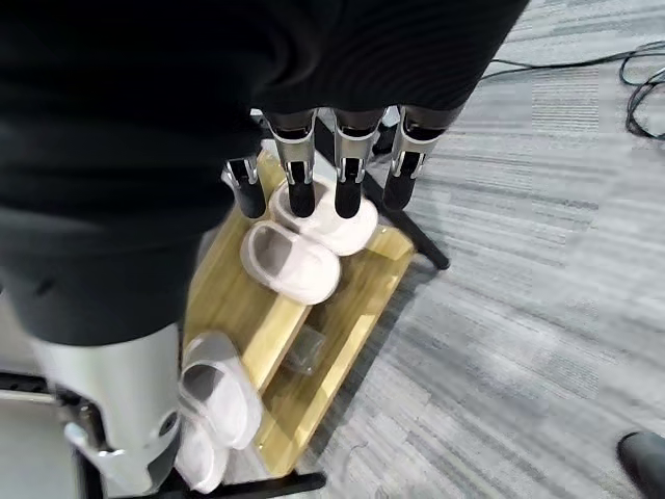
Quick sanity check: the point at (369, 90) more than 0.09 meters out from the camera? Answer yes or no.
No.
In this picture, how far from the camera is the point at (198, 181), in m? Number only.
0.057
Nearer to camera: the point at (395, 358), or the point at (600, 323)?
point at (600, 323)
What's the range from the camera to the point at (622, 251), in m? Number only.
0.540
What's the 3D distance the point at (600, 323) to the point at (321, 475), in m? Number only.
0.600
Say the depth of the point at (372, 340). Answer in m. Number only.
0.775
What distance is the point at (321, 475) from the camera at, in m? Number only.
0.705
